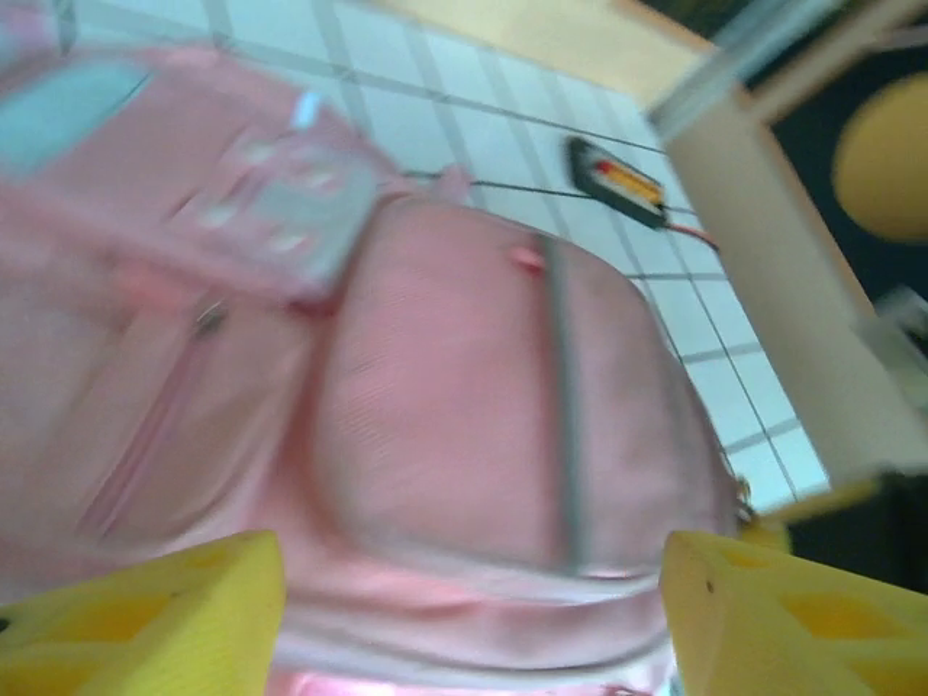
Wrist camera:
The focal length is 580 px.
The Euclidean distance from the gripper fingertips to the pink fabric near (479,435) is 0.152 m.
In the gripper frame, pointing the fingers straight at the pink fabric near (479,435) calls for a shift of 0.005 m to the right and 0.069 m down.
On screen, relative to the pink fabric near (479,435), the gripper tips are lower.
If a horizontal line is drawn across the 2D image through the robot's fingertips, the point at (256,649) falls below it.
